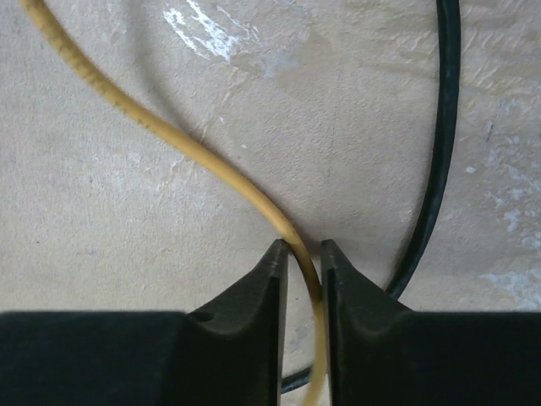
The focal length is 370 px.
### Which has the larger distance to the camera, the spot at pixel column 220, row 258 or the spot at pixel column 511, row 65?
The spot at pixel column 220, row 258 is further away.

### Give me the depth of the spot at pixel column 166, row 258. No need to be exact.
Approximately 7 in.

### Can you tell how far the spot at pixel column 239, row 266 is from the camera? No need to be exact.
6 in, roughly.

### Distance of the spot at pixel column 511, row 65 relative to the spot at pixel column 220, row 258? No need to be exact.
roughly 5 in

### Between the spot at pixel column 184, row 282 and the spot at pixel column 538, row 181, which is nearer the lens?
That's the spot at pixel column 538, row 181.

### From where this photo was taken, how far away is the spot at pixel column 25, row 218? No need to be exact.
It's 7 in away.

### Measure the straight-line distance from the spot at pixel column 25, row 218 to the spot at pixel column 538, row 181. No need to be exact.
I get 8 in.

